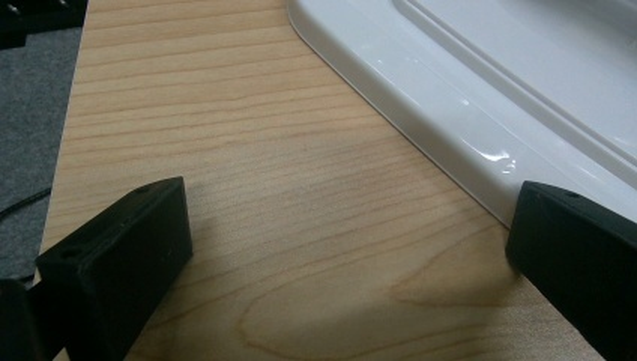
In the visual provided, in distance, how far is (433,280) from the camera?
97 millimetres

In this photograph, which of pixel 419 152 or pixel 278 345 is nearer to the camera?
pixel 278 345

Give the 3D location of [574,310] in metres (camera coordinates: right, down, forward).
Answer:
(0.055, 0.028, 0.070)

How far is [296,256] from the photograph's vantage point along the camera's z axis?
99 millimetres

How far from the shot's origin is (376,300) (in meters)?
0.095

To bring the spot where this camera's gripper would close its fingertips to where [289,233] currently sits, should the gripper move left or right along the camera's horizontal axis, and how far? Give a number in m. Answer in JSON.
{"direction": "left", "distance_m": 0.019}

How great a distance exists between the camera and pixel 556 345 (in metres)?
0.091

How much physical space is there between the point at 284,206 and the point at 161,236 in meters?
0.043

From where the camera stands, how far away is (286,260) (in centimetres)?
9.9

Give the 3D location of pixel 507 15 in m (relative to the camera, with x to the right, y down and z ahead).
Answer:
(0.080, -0.070, 0.138)

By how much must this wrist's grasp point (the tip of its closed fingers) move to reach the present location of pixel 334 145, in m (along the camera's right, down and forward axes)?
(-0.004, -0.014, 0.003)

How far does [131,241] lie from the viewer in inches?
2.40

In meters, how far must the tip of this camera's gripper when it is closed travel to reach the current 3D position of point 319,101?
0.035

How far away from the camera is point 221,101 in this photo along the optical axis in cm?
12.2

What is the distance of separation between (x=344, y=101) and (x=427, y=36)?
4.6cm

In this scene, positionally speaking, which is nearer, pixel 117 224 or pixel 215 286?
pixel 117 224

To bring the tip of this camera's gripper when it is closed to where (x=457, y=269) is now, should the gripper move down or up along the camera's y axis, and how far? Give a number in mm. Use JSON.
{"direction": "down", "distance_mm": 25}

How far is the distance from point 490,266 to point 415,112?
0.055m

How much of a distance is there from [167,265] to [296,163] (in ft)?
0.175

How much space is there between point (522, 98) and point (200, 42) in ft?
0.418

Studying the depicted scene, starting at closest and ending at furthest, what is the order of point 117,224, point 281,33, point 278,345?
1. point 117,224
2. point 278,345
3. point 281,33

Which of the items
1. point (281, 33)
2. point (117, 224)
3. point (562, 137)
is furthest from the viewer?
point (281, 33)

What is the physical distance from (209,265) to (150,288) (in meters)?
0.031

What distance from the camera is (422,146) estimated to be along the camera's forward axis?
11.5 cm

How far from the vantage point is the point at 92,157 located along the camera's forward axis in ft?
0.364

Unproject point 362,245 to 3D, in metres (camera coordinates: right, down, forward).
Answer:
(0.014, 0.020, 0.101)

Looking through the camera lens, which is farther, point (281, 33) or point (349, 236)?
point (281, 33)
